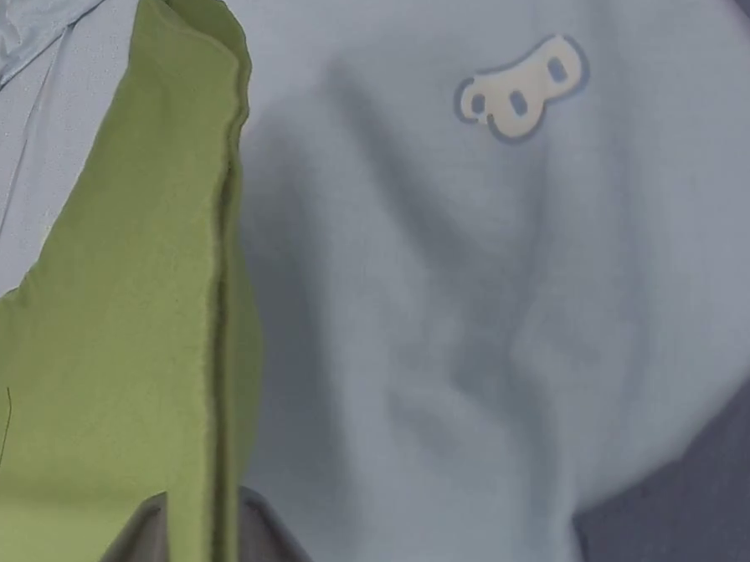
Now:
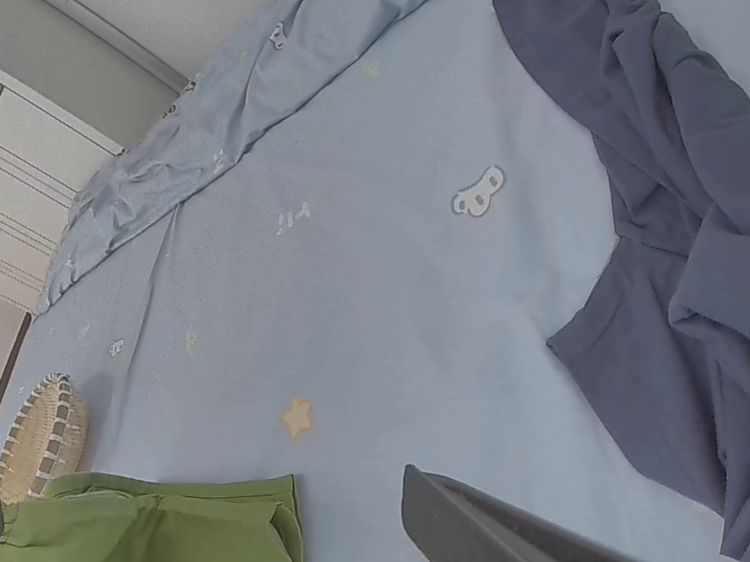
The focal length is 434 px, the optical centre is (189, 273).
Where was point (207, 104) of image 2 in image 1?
out of view
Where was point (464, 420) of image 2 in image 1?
out of view
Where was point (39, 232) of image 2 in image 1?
out of view
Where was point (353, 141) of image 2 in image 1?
out of view
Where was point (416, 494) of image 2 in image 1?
on the gripper
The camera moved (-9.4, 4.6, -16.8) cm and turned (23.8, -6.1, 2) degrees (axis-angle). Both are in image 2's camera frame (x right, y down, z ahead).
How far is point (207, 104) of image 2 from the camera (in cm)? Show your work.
Same point in image 1: out of view, so can't triangulate
Estimated depth ≈ 82.3 cm
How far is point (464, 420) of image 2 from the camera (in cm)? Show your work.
Same point in image 1: out of view, so can't triangulate
Estimated depth ≈ 23.7 cm
